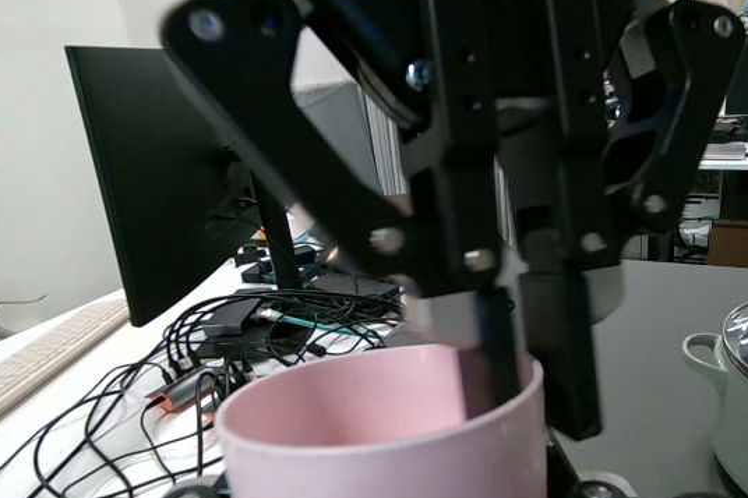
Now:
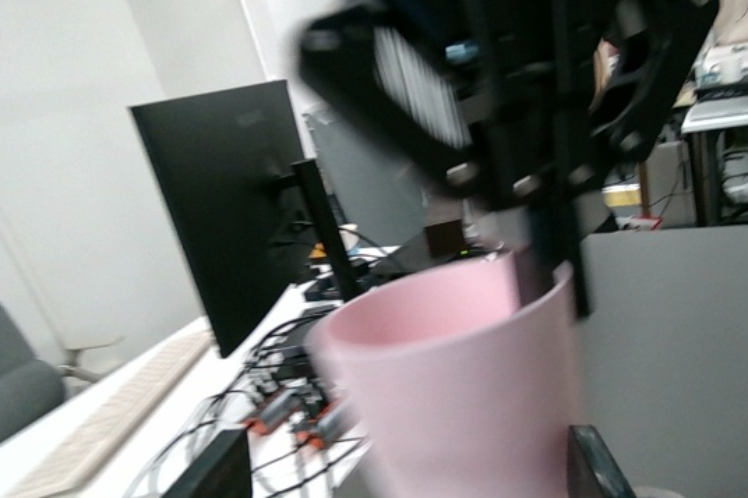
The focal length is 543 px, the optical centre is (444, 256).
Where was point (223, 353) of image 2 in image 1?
[136, 323]
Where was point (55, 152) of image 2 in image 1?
[0, 92]
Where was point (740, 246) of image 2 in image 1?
[680, 282]
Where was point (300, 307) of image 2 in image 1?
[234, 286]
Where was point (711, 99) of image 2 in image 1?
hidden
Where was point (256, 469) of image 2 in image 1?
[155, 447]
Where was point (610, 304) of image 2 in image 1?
hidden
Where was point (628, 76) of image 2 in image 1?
moved
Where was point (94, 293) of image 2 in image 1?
[23, 246]
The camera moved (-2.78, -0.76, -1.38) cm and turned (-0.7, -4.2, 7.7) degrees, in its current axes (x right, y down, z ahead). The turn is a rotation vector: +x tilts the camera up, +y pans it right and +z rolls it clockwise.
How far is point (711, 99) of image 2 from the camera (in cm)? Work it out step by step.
Same point in image 1: hidden, so can't triangulate
Depth: about 223.7 cm
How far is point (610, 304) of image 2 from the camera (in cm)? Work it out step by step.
Same point in image 1: hidden, so can't triangulate
Depth: about 87.0 cm
